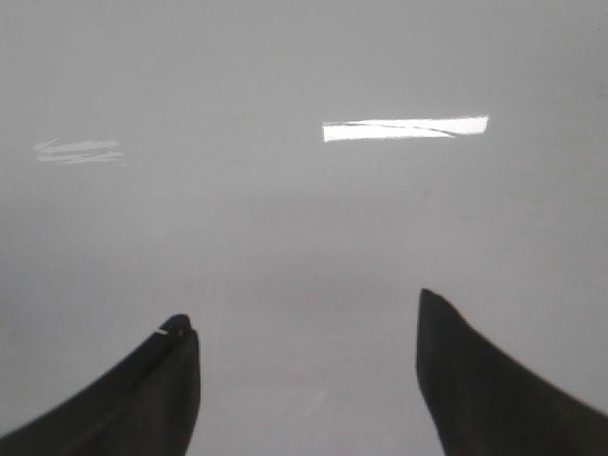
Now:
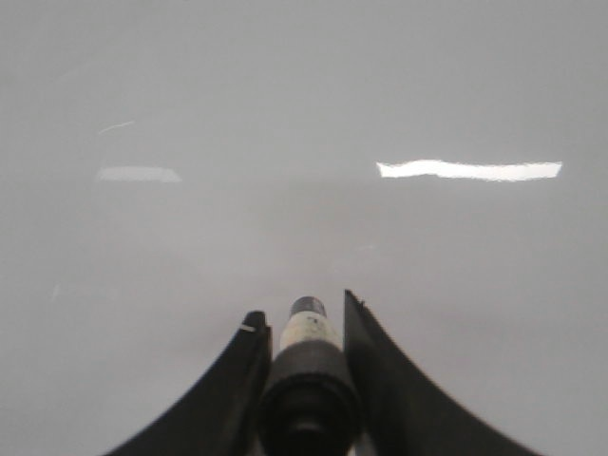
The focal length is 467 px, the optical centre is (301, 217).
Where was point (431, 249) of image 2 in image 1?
[275, 16]
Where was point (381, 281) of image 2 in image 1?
[246, 41]
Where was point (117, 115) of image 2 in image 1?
out of view
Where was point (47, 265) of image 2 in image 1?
[19, 57]
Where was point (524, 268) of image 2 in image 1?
[329, 21]
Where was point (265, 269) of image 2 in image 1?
[171, 42]
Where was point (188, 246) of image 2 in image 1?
[118, 32]
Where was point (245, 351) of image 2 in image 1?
on the gripper
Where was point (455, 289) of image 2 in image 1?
[291, 40]
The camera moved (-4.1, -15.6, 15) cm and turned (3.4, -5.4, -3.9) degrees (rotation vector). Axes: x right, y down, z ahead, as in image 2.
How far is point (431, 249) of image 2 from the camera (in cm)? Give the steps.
Match in image 1: (275, 16)
Lens distortion: small
Corrected for the turn = (275, 16) rotated by (-3.4, 5.4, 3.9) degrees = (332, 48)
Shift in y = 48 − 249 = -201 px
Pixels from centre = 48 − 217 = -169 px
Depth = (focal length × move down − pixels from centre × move ahead) ÷ shift = (467 × (-15.6) − (-169) × 15) ÷ (-201) = (-7285.2 − (-2535)) ÷ (-201) = -4750.2 ÷ (-201) = 23.6 cm
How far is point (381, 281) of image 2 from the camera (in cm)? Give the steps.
Match in image 1: (246, 41)
Lens distortion: small
Corrected for the turn = (246, 41) rotated by (-3.4, 5.4, 3.9) degrees = (302, 71)
Shift in y = 71 − 281 = -210 px
Pixels from centre = 71 − 217 = -146 px
Depth = (focal length × move down − pixels from centre × move ahead) ÷ shift = (467 × (-15.6) − (-146) × 15) ÷ (-210) = (-7285.2 − (-2190)) ÷ (-210) = -5095.2 ÷ (-210) = 24.3 cm
